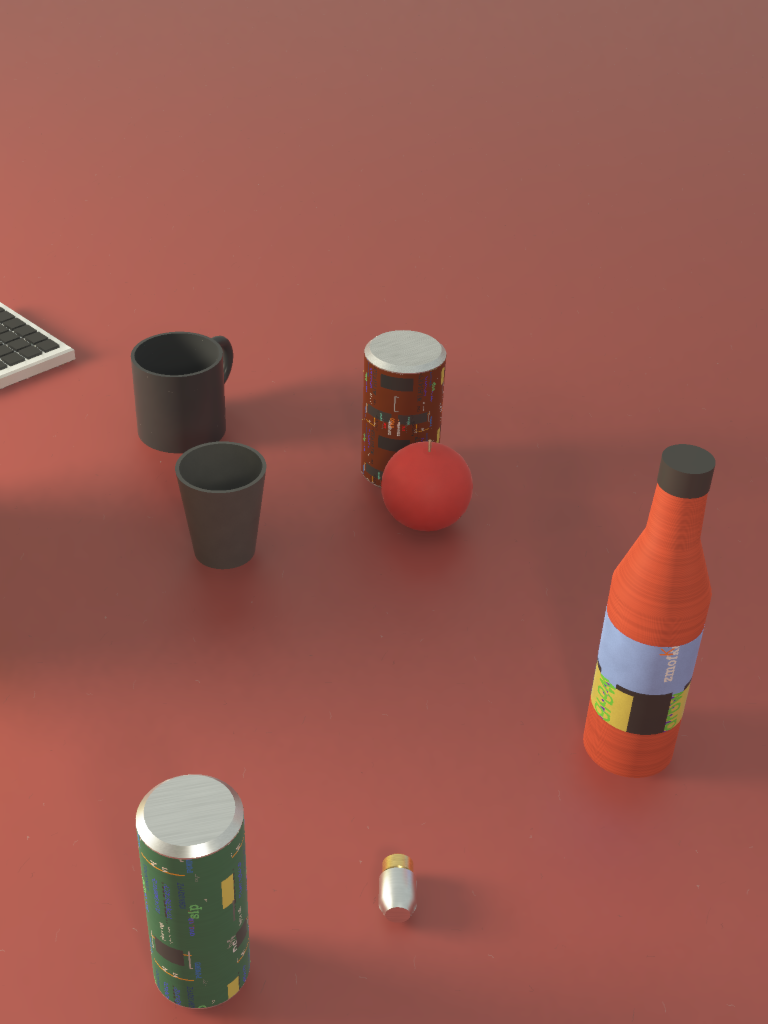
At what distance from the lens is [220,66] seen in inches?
77.10

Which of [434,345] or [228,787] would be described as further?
[434,345]

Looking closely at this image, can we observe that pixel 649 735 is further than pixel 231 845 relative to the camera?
Yes

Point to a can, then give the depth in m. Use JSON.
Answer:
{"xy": [400, 396], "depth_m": 1.032}

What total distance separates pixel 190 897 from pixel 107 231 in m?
1.007

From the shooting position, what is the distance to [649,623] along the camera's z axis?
0.770 m

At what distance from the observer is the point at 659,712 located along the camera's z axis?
2.663ft

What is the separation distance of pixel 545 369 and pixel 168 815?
2.426ft

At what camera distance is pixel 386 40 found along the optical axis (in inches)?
82.32

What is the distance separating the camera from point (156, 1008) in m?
0.702

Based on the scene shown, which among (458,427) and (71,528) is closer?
(71,528)

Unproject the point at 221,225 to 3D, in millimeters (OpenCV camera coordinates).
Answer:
(-188, -332, 1505)

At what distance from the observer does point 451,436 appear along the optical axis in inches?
45.84

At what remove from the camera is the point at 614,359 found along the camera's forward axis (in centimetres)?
128.7

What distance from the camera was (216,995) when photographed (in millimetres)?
694

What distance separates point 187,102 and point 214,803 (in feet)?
4.589

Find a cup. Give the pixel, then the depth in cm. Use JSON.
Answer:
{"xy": [222, 512], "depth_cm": 96.1}

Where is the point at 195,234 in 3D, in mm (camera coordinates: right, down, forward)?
(-215, -317, 1483)

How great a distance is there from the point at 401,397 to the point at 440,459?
6.1cm
